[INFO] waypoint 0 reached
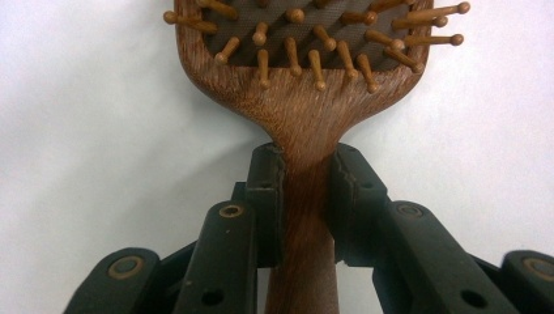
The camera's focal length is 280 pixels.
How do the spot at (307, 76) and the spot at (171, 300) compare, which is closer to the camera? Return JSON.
{"result": "spot at (171, 300)"}
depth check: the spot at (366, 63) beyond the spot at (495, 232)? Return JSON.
{"result": false}
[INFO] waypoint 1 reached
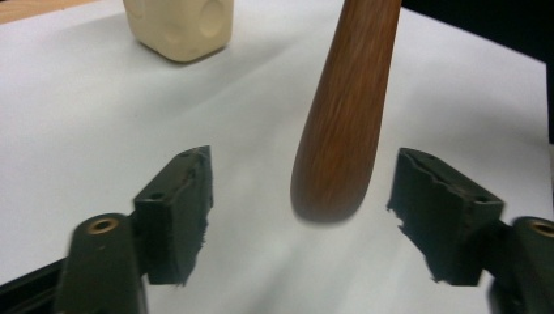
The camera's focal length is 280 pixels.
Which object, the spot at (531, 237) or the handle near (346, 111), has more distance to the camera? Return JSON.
{"result": "handle near (346, 111)"}
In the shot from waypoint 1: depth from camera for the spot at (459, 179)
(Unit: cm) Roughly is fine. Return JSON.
{"result_cm": 8}
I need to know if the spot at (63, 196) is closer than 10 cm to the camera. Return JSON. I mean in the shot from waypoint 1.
{"result": false}
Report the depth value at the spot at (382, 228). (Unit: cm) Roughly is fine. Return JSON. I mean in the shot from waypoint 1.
{"result_cm": 19}
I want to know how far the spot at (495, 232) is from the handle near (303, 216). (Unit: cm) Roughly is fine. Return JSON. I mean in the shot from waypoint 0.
{"result_cm": 9}
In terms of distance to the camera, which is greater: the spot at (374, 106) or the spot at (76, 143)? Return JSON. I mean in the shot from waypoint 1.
{"result": "spot at (76, 143)"}
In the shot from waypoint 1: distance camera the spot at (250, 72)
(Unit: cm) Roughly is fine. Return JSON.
{"result_cm": 29}
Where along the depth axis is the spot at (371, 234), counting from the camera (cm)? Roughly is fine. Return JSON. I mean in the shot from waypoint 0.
{"result_cm": 7}
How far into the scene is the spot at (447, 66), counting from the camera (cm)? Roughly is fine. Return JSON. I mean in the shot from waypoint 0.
{"result_cm": 11}
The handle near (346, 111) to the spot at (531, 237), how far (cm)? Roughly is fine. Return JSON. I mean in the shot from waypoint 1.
{"result_cm": 5}
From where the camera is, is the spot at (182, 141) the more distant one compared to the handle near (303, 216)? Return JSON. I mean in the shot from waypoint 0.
{"result": true}
